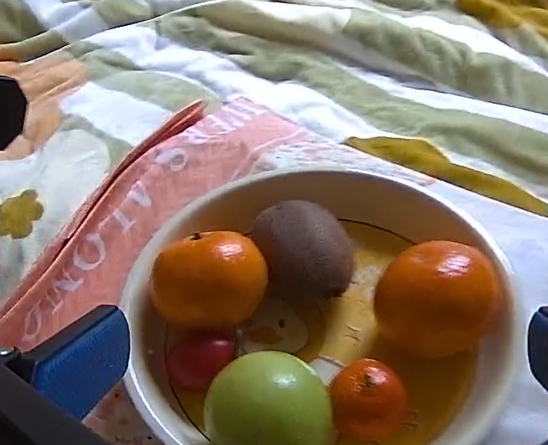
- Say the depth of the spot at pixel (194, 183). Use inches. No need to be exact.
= 16
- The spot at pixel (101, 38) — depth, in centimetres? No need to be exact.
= 91
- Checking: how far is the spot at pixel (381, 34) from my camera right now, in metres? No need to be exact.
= 0.82
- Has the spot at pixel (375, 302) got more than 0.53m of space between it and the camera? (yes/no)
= no
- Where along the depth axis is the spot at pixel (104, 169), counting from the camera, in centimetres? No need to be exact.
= 73
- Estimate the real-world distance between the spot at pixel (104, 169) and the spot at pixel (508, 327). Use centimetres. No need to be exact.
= 55
